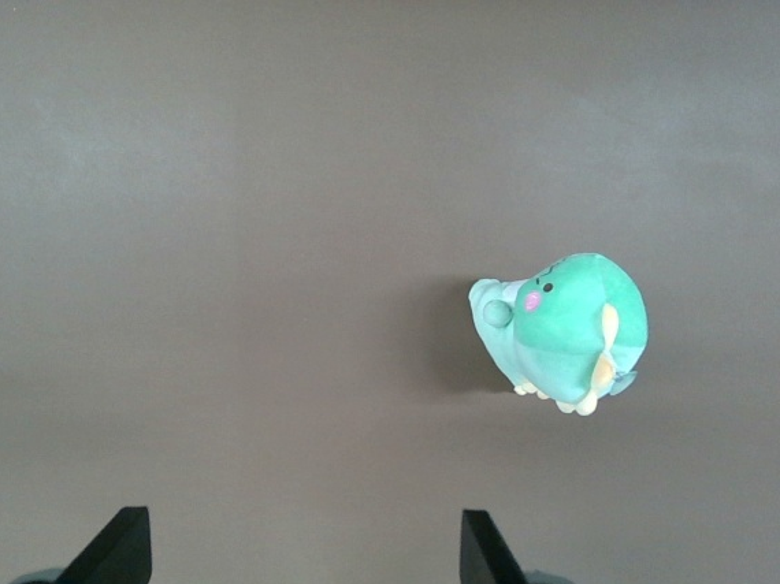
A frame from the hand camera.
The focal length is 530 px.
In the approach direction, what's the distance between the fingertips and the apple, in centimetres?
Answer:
no apple in this image
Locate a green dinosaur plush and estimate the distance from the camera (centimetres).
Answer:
[561, 333], 41.3cm
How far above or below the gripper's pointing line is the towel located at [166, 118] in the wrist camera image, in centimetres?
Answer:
not in frame
